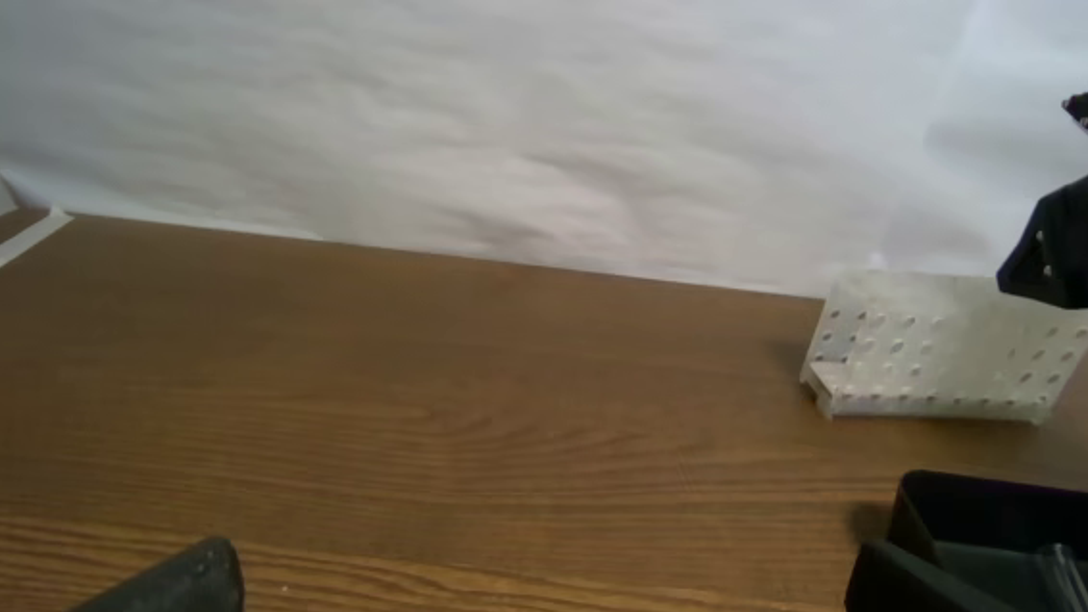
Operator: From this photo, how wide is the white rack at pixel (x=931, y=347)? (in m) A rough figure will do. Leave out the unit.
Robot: 0.10
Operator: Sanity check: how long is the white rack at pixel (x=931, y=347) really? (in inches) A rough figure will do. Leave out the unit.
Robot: 8
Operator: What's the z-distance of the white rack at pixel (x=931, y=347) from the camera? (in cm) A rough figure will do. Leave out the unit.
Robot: 44
